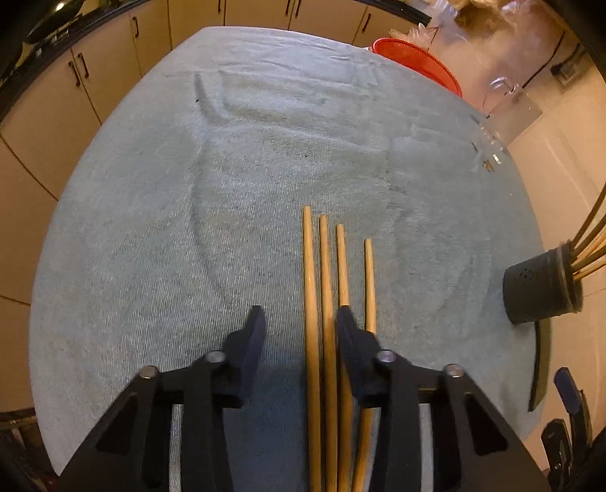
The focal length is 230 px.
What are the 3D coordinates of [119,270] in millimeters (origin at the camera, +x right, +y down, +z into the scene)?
(-124, 13, 123)

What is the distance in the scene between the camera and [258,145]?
17.7 cm

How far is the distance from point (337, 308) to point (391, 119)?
23.3 cm

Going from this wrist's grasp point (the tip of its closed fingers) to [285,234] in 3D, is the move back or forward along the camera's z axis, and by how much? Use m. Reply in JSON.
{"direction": "forward", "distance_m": 0.026}

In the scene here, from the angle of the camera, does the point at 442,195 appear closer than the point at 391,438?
No

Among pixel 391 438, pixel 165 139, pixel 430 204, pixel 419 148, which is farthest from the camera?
pixel 419 148

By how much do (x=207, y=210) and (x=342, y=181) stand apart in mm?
108

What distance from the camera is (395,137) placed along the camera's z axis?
221mm

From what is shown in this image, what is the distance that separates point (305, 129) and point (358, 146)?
52mm

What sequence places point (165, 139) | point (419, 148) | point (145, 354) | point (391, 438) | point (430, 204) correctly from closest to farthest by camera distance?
point (391, 438)
point (145, 354)
point (165, 139)
point (430, 204)
point (419, 148)

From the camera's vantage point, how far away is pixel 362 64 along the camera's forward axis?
28.1 centimetres

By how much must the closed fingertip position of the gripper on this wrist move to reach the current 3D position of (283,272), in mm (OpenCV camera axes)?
(-11, -22, 18)

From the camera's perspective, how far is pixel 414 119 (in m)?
0.25

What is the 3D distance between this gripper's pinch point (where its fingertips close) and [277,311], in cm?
1.7

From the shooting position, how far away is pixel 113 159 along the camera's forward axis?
0.476 feet

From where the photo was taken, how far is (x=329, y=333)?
5.49 inches

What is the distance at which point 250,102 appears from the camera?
19.4 cm

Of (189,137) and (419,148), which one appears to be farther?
(419,148)

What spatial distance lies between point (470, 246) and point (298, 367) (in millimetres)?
206

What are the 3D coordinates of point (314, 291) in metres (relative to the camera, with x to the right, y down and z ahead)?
(0.008, 0.025, 0.145)

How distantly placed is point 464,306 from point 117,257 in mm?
287

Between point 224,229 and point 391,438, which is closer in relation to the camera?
point 391,438

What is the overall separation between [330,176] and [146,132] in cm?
17.6

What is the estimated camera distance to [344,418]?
0.395ft

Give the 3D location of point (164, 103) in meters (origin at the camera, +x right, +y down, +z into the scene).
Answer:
(-0.143, -0.156, 0.176)

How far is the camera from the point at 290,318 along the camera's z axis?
0.459ft

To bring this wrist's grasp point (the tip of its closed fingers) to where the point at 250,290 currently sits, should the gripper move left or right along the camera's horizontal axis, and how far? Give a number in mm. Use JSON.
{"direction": "left", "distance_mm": 31}
